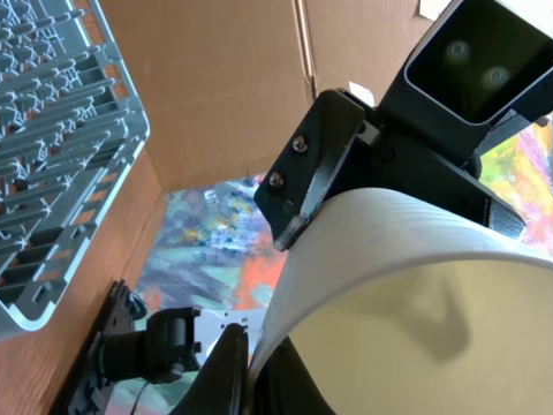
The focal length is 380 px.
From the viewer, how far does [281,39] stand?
832 mm

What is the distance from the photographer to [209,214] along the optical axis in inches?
41.19

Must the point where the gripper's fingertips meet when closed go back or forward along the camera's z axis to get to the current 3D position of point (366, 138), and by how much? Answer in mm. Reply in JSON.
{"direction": "forward", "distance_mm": 82}

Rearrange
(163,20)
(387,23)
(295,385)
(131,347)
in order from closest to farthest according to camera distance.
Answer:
(295,385)
(131,347)
(163,20)
(387,23)

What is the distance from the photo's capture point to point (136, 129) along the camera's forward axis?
2.175 feet

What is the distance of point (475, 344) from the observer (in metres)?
0.118

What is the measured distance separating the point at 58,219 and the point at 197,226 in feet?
1.986

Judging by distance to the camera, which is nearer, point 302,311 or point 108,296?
point 302,311

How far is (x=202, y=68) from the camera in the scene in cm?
84.2

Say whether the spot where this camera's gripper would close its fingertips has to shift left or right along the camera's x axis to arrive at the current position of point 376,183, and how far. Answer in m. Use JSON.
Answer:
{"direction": "right", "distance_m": 0.054}

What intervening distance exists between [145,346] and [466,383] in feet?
1.420

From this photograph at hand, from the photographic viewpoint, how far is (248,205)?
1.044 m

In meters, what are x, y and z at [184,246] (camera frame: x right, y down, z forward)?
(-0.267, 0.112, 1.072)

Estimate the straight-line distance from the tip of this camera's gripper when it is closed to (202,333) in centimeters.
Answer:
39.8

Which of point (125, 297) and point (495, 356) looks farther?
point (125, 297)

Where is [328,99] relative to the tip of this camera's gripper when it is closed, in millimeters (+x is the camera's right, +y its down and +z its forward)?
(28, -79, 63)

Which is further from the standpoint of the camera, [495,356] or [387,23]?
[387,23]

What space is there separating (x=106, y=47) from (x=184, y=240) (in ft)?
1.920

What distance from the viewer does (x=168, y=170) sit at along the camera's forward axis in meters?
0.965

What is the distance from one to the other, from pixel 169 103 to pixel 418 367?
86.1 cm

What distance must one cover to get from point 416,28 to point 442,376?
2.944ft

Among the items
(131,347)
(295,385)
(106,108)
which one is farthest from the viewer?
(106,108)

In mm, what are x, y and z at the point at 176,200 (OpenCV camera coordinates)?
(-275, -20, 1013)

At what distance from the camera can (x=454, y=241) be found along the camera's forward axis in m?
0.071

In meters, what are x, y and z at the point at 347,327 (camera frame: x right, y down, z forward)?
(0.024, 0.042, 0.131)

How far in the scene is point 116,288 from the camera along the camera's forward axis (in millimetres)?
609

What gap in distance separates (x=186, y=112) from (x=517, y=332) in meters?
0.873
